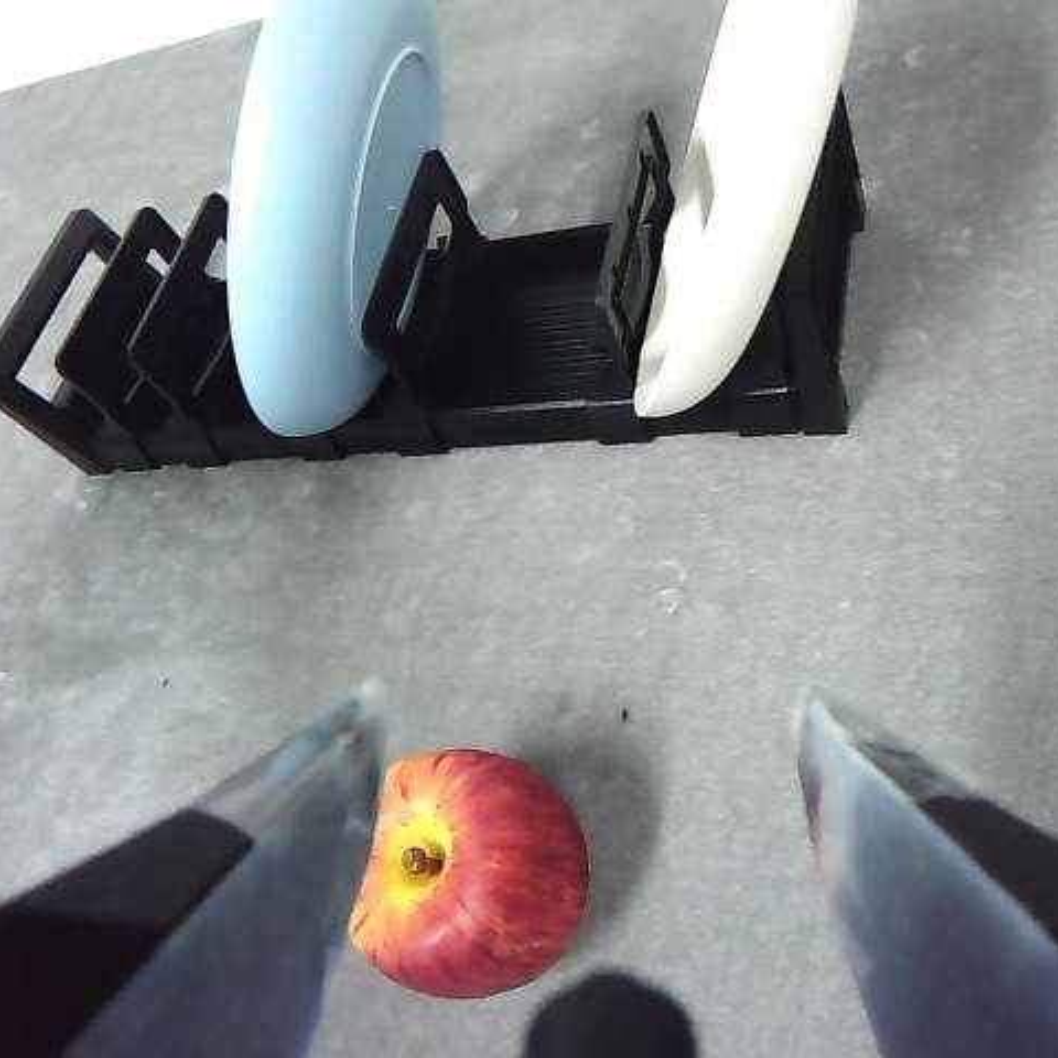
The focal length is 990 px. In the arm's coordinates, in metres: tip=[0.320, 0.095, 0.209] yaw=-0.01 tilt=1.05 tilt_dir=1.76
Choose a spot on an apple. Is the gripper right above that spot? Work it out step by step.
Apple: pixel (472, 898)
Going straight down, the gripper lands at: (813, 1016)
Error right in the image ≈ -0.079 m
Error up in the image ≈ 0.022 m
Image right, in the arm's axes = (cos(yaw), sin(yaw)) = (cos(-0.01), sin(-0.01)) = (1.000, -0.010)
Image up, in the arm's axes = (-sin(yaw), cos(yaw)) = (0.010, 1.000)
Move = error right × image right + error up × image up = -0.079 × (1.000, -0.010) + 0.022 × (0.010, 1.000) = (-0.079, 0.023) m
Goal = tip + move = (0.320, 0.095) + (-0.079, 0.023) = (0.241, 0.118) m
Length of the move = √((-0.079)² + 0.023²) = 0.082 m
Lined up (within 0.02 m)? 0.082 ≥ 0.02, so no
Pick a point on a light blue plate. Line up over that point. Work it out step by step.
Light blue plate: pixel (340, 115)
Going straight down, the gripper lands at: (813, 1016)
Error right in the image ≈ -0.094 m
Error up in the image ≈ 0.236 m
Image right, in the arm's axes = (cos(yaw), sin(yaw)) = (cos(-0.01), sin(-0.01)) = (1.000, -0.010)
Image up, in the arm's axes = (-sin(yaw), cos(yaw)) = (0.010, 1.000)
Move = error right × image right + error up × image up = -0.094 × (1.000, -0.010) + 0.236 × (0.010, 1.000) = (-0.092, 0.237) m
Goal = tip + move = (0.320, 0.095) + (-0.092, 0.237) = (0.228, 0.332) m
Length of the move = √((-0.092)² + 0.237²) = 0.254 m
Already lined up (within 0.02 m)? 0.254 ≥ 0.02, so no
